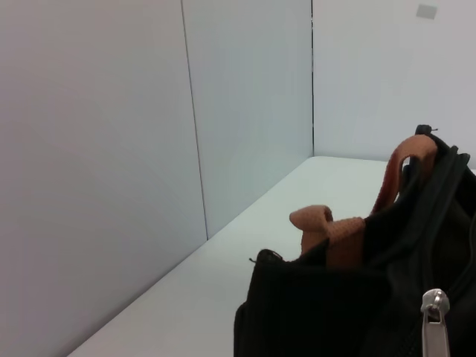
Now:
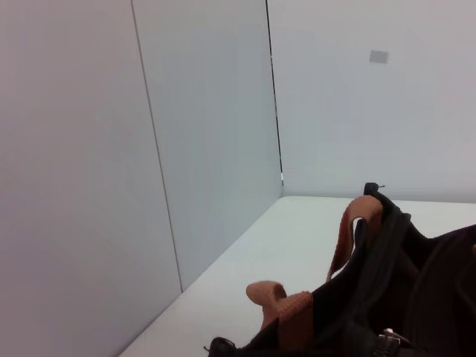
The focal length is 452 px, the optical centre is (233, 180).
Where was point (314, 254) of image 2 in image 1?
[343, 212]
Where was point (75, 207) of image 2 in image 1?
[108, 141]
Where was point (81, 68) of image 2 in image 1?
out of view
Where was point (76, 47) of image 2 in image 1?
out of view
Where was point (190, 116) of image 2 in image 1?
[225, 61]
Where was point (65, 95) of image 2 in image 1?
[102, 23]
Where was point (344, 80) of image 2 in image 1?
[387, 36]
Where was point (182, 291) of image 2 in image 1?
[208, 238]
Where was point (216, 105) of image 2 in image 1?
[252, 53]
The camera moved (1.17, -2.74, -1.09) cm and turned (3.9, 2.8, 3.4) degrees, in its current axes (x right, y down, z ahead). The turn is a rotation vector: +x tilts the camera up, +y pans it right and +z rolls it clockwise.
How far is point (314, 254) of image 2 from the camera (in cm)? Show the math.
In image 1: (343, 212)
Lens distortion: small
Corrected for the turn = (343, 212) rotated by (-3.9, -2.8, -3.4) degrees = (323, 237)
Parallax in y = 237 - 254 = -17 px
Pixels from centre = 237 - 180 = 57 px
Depth = (focal length * move down - pixels from centre * move ahead) / parallax = (452 * (-2.74) - 57 * (-1.09)) / (-17) = (-1238.48 - (-62.13)) / (-17) = -1176.35 / (-17) = 69.2 cm
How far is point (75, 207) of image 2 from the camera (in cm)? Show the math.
In image 1: (108, 141)
Lens distortion: small
Corrected for the turn = (108, 141) rotated by (-3.9, -2.8, -3.4) degrees = (83, 180)
Parallax in y = 180 - 207 = -27 px
Pixels from centre = 180 - 180 = 0 px
Depth = (focal length * move down - pixels from centre * move ahead) / parallax = (452 * (-2.74) - 0 * (-1.09)) / (-27) = (-1238.48 - 0) / (-27) = -1238.48 / (-27) = 45.9 cm
